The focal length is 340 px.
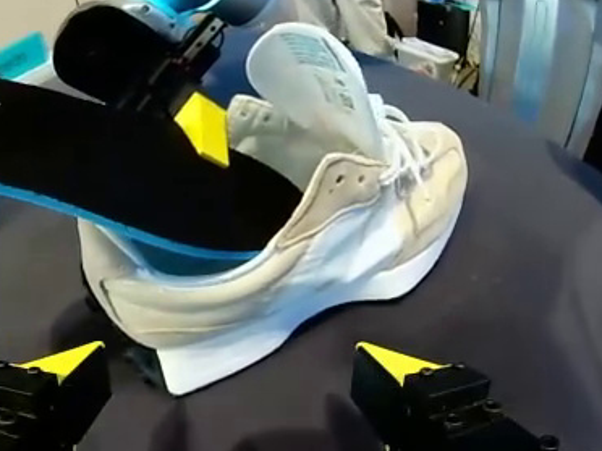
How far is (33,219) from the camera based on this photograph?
0.956ft

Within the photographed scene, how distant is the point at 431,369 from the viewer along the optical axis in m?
0.09

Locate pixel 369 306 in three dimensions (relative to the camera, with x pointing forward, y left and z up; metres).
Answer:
(0.221, -0.047, -0.053)

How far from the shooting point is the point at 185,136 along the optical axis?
158 mm

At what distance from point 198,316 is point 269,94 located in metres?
0.13

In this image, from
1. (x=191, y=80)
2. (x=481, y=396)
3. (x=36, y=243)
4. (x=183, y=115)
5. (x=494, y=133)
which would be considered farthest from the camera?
(x=494, y=133)

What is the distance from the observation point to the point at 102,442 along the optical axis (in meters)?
0.15

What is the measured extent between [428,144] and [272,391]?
197mm

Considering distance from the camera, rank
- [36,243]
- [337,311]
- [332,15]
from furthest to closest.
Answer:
[332,15], [36,243], [337,311]

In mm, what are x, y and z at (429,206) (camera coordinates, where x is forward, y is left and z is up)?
(211, -84, 12)

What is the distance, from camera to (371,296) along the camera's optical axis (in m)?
0.21

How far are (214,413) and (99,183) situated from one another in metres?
0.14

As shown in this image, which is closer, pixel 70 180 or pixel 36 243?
pixel 70 180

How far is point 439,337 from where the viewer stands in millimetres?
202

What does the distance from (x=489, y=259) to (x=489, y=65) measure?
26.16 inches

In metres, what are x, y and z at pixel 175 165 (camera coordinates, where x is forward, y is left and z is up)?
(0.138, 0.053, 0.026)

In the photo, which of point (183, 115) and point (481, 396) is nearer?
point (481, 396)

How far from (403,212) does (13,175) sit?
19.5 centimetres

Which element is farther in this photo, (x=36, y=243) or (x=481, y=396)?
(x=36, y=243)

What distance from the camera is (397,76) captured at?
0.47 meters

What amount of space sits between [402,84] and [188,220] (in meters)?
0.43

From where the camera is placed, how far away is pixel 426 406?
69 mm

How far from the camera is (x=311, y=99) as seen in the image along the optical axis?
18.2 centimetres
